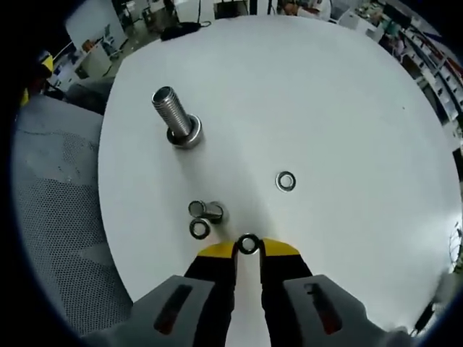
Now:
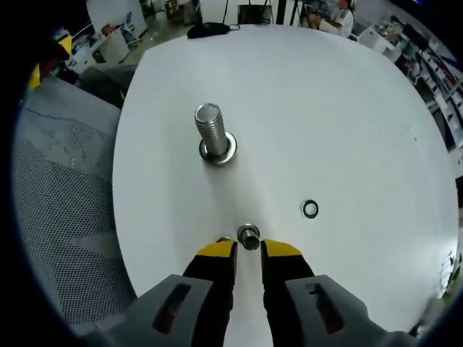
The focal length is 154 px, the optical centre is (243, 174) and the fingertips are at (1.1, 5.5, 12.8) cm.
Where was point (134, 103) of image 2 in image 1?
[115, 109]
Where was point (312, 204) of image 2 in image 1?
[287, 175]
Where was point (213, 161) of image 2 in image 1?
[181, 143]
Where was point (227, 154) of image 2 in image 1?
[193, 133]
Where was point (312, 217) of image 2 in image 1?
[289, 189]
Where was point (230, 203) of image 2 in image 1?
[202, 183]
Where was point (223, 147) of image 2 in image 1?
[187, 127]
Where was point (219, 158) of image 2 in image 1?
[186, 139]
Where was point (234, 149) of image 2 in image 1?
[198, 128]
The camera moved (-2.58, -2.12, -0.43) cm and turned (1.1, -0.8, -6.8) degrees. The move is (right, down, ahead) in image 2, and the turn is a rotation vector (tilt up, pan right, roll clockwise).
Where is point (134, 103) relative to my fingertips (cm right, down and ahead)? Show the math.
In image 1: (115, 109)
Lens distortion: too large to triangulate
Depth ~ 18.9 cm
Right of the camera ~ -18.3 cm
Down from the camera ~ -11.8 cm
Offset = (right, down, depth) - fingertips = (-18.3, -11.8, 18.9) - (1.1, 5.5, 12.8) = (-19.4, -17.3, 6.1) cm
Would closing now pinch that exact spot? no
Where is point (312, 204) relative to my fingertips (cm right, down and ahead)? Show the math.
In image 1: (287, 175)
Lens distortion: too large to triangulate
Depth ~ 14.2 cm
Right of the camera ~ 6.9 cm
Down from the camera ~ 3.1 cm
Offset = (right, down, depth) - fingertips = (6.9, 3.1, 14.2) - (1.1, 5.5, 12.8) = (5.8, -2.4, 1.4) cm
Would closing now pinch that exact spot? no
